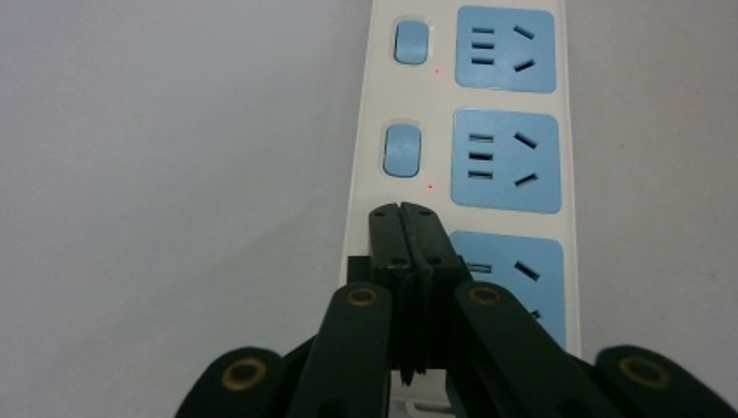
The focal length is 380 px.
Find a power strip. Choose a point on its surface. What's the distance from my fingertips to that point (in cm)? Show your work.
Where the fingertips would meet: pixel (401, 234), depth ≈ 11.4 cm
Power strip: pixel (465, 133), depth ≈ 12.5 cm
Ahead = object depth - fingertip depth = 12.5 - 11.4 = 1.1 cm
Right of the fingertips ≈ 2.2 cm
Down from the fingertips ≈ -3.3 cm
Distance = √(ahead² + right² + down²) = √(1.1² + 2.2² + (-3.3)²) = 4.1 cm
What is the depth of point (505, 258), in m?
0.113
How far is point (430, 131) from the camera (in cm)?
12.5
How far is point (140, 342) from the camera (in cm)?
13.6
